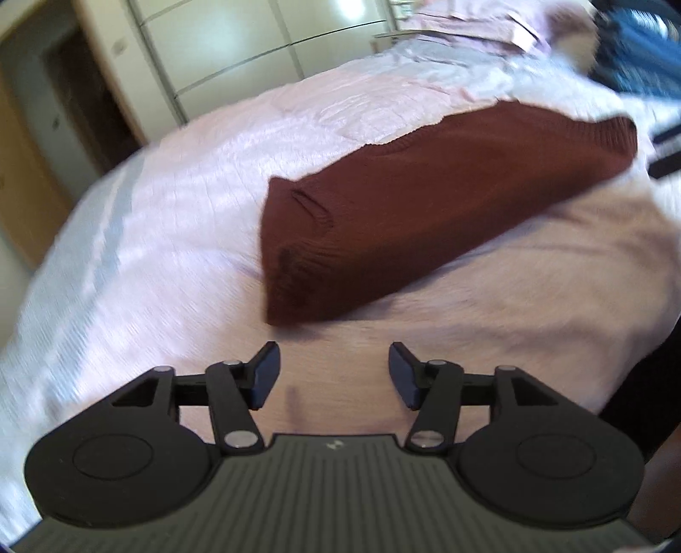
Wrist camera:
Question: depth of the pink bedspread @ (192, 170)
a: 0.113 meters
b: 0.678 meters
c: 0.206 meters
d: 0.373 meters
Answer: b

Question: Which is farther out, the surface at (337, 352) or the surface at (423, 20)?
a: the surface at (337, 352)
b: the surface at (423, 20)
Answer: b

Question: From the camera, how far is the surface at (553, 192)?
a: 0.500 meters
b: 0.235 meters
Answer: b

Question: Estimate the camera's range to the surface at (293, 95).
a: 1.622 meters
b: 2.621 meters
c: 1.004 meters
d: 4.234 meters
Answer: c

